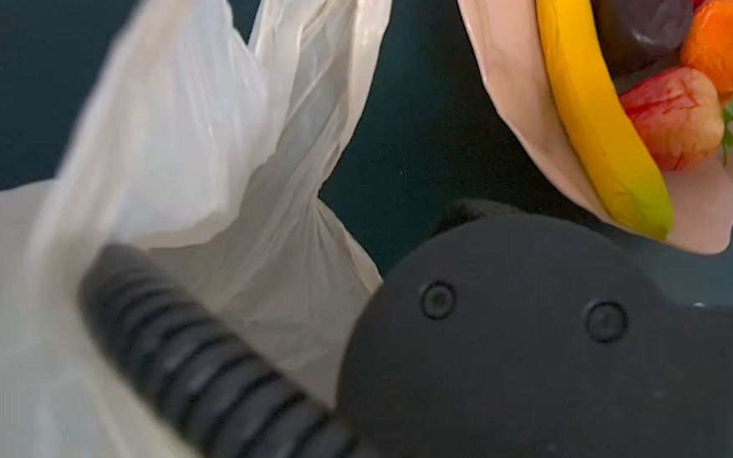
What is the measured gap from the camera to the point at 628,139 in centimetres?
28.1

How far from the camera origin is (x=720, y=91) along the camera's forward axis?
1.051 ft

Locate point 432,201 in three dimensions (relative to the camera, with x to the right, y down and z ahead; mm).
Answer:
(38, -13, 313)

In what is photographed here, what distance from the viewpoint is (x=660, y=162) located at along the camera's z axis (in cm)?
31.1

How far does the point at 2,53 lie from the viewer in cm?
29.0

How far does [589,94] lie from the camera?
0.970 ft

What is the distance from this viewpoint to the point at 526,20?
321 millimetres

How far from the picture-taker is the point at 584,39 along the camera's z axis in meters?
0.30

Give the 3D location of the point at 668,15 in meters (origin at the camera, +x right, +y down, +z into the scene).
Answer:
(0.172, -0.113, 0.311)

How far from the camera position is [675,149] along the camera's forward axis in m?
0.30

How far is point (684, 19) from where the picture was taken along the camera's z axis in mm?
314
